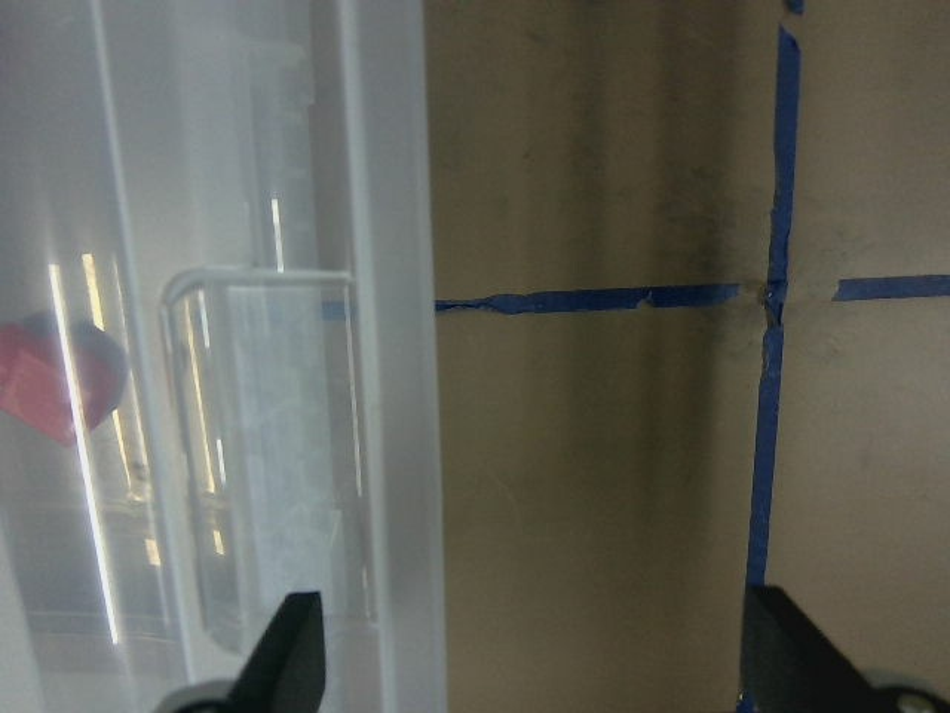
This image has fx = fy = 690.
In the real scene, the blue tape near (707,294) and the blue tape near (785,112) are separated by eighty-five millimetres, point to point.
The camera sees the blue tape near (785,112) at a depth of two hundred ninety-eight millimetres.
